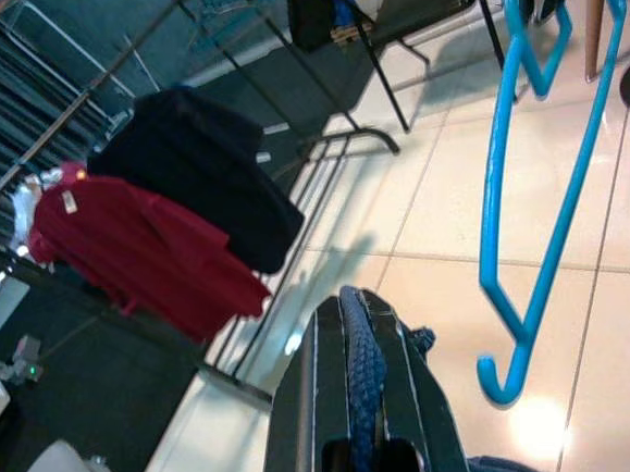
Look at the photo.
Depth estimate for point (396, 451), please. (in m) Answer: 0.066m
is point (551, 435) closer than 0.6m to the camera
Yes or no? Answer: no
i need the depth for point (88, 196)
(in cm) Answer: 99.7cm
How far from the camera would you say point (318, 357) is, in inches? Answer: 3.2in
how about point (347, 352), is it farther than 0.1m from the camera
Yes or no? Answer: no
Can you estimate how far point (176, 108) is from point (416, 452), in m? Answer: 1.024m
